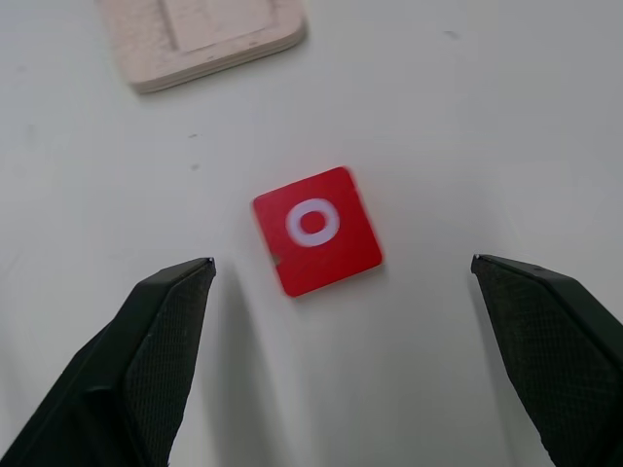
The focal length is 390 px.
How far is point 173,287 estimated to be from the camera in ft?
0.252

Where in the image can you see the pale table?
[506, 116]

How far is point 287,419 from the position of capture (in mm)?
125

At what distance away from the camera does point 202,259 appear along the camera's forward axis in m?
0.103

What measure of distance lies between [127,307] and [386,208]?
0.086 metres

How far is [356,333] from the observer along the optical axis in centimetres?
12.5

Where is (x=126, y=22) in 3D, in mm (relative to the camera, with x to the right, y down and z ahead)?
(-61, -72, 129)

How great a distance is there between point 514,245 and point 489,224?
0.011 m

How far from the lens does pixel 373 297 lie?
12.6 cm

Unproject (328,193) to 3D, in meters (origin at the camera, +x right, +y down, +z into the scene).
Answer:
(0.007, -0.013, 0.119)

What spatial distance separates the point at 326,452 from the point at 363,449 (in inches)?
0.47

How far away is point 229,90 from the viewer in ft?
0.435

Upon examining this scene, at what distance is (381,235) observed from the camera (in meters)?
0.127

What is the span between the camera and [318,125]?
5.19 inches

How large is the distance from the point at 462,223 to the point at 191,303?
0.093 m
